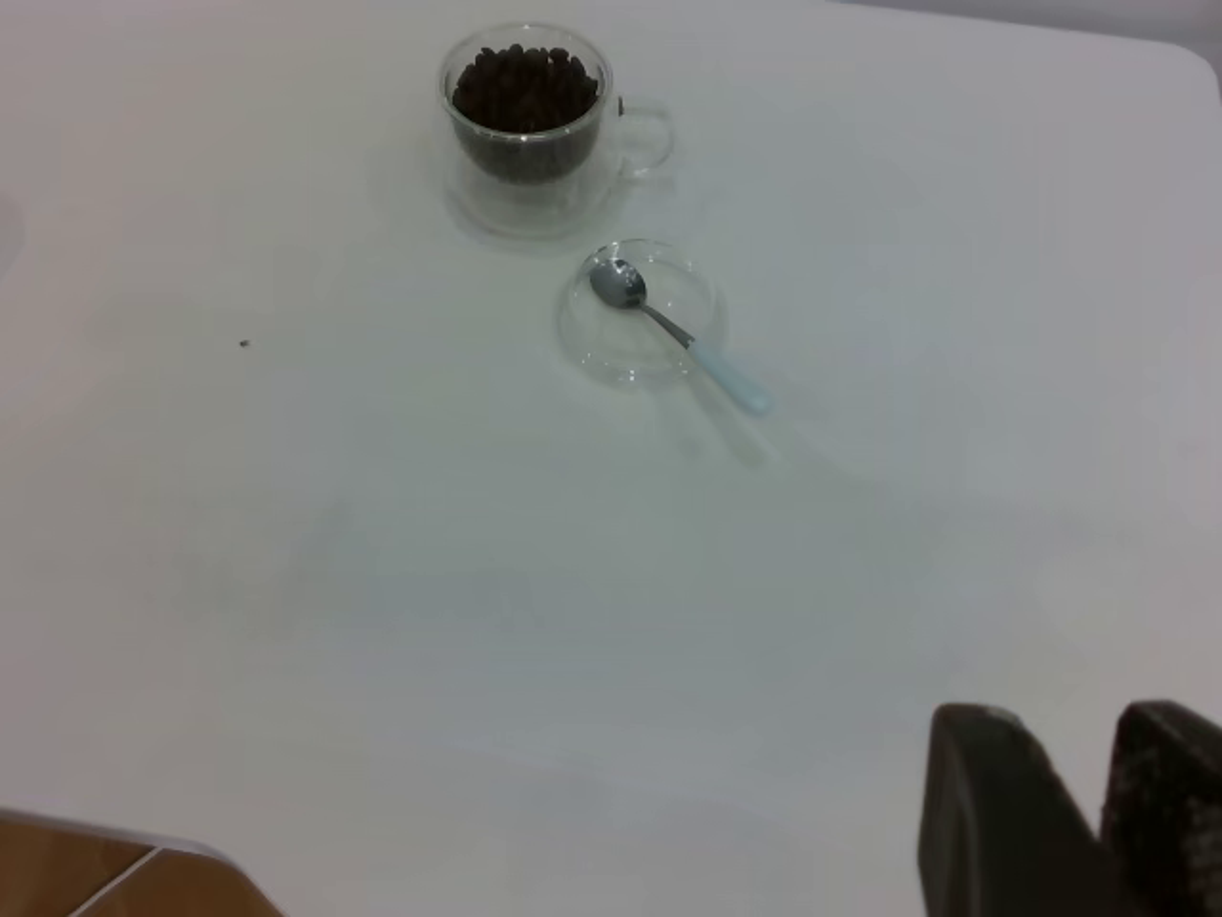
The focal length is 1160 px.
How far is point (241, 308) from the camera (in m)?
0.588
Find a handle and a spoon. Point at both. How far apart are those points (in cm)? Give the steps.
Handle: at (753, 400), depth ~ 56.5 cm
Spoon: at (617, 281), depth ~ 59.9 cm
Gap in the image plane ~ 9.1 cm
Depth gap = 59.9 - 56.5 = 3.4 cm
Straight-line distance = sqrt(gap in the image plane**2 + depth gap**2) = sqrt(9.1**2 + 3.4**2) = 9.7 cm
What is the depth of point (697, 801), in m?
0.464
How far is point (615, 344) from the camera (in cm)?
58.2
